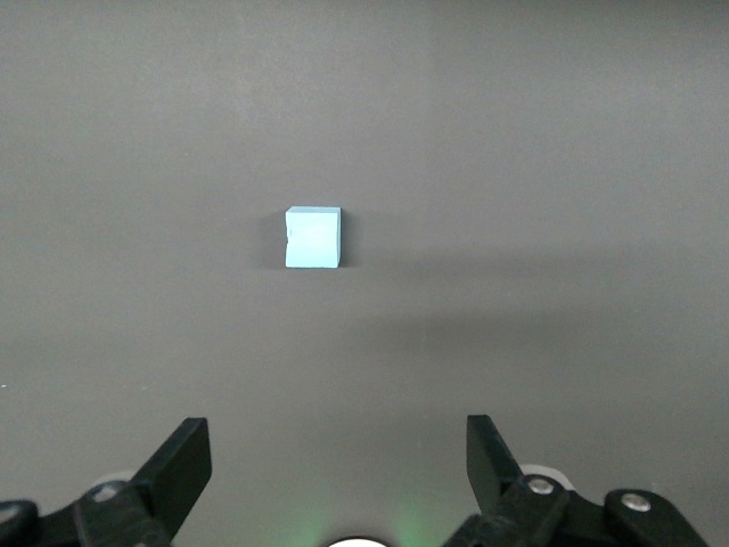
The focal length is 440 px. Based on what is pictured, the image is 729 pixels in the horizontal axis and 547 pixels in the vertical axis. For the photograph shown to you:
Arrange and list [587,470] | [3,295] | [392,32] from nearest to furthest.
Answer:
[392,32] → [3,295] → [587,470]

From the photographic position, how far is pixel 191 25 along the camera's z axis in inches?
19.00

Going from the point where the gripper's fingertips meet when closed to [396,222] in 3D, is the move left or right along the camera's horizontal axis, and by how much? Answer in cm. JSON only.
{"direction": "right", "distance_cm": 4.6}

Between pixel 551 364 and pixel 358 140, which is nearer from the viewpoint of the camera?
pixel 358 140

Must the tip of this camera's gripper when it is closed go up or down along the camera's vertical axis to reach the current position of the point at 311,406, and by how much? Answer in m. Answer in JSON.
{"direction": "down", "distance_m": 0.114}

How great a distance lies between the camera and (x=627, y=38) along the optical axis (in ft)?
1.627

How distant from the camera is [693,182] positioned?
541 mm

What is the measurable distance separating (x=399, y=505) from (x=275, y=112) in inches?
22.56

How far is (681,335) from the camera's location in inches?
23.42

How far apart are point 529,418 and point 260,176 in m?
0.490

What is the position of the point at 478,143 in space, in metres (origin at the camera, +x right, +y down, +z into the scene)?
(0.132, -0.161, 0.523)

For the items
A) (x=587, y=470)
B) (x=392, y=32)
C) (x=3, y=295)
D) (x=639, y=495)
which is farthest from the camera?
(x=587, y=470)

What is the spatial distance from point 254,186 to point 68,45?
0.249m

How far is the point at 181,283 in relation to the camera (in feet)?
1.836

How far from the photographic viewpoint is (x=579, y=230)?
553 millimetres

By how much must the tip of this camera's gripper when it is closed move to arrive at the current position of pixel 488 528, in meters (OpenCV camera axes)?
(0.034, -0.014, -0.079)

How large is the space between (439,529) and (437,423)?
7.32 inches

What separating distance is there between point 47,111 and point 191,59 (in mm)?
179

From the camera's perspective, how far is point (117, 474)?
0.631m

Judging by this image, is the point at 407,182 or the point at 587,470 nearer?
the point at 407,182

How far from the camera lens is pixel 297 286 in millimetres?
565

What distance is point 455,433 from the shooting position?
62.6 cm

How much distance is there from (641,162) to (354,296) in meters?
0.389

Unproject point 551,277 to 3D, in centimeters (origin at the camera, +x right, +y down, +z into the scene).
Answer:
(23.7, -0.1, 56.9)

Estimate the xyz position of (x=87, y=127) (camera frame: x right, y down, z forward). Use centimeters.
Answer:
(-32.6, -17.6, 50.8)

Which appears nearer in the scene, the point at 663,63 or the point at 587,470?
the point at 663,63

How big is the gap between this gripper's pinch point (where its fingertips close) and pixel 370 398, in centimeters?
45.6
